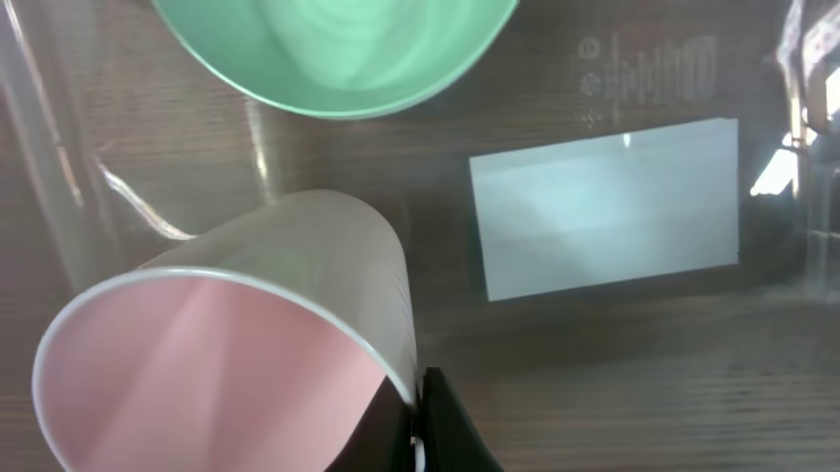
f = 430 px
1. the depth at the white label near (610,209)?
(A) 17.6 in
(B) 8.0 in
(B)
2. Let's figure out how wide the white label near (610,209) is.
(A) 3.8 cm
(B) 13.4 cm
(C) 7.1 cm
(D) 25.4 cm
(C)
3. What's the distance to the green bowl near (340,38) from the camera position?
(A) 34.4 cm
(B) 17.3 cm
(B)
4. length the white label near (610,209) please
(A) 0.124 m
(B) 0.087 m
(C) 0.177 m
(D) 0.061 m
(A)
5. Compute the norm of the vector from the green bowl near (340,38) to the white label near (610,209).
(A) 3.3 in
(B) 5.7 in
(B)
